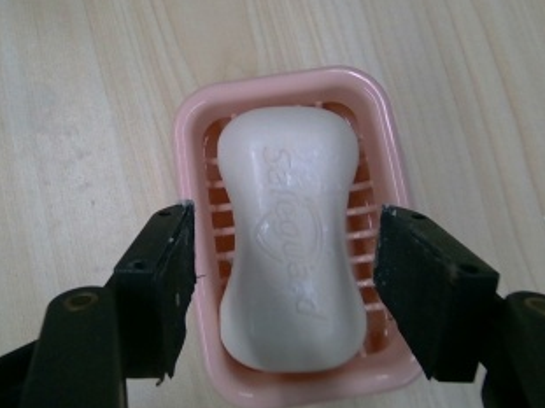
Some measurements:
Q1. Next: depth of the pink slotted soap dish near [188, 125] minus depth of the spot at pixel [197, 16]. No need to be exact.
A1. About -4 cm

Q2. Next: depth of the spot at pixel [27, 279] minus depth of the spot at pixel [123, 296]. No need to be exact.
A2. About 10 cm

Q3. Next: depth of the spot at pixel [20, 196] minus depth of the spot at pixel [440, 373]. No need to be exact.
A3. About 9 cm

